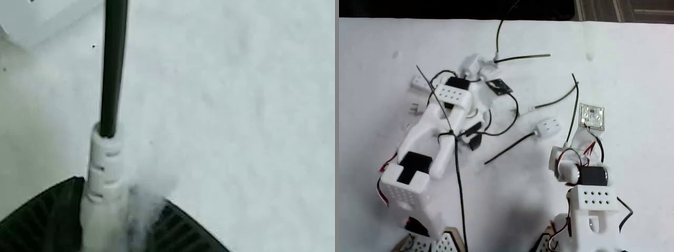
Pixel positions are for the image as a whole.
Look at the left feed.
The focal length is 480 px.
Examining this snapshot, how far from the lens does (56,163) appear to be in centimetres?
17.2

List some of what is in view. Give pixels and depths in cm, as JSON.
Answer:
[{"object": "white two-prong plug", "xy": [98, 242], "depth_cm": 12.5}]

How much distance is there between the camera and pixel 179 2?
0.570ft

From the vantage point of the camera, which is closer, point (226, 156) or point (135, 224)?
point (135, 224)

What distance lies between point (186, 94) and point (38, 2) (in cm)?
5.9

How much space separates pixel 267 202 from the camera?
0.171 metres

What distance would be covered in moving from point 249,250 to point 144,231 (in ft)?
0.198

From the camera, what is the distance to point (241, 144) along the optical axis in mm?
172

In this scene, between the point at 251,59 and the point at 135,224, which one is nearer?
the point at 135,224

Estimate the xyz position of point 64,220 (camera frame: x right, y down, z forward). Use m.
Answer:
(-0.026, 0.024, 0.120)

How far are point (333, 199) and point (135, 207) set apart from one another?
80 mm

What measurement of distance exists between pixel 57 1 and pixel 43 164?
0.058m

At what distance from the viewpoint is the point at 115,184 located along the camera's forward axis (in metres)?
0.118

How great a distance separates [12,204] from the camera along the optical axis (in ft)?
0.564

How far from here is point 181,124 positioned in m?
0.172

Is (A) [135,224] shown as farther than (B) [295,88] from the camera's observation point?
No

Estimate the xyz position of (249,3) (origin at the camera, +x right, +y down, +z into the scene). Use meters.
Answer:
(0.029, -0.043, 0.173)

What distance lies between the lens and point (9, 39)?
6.17 inches
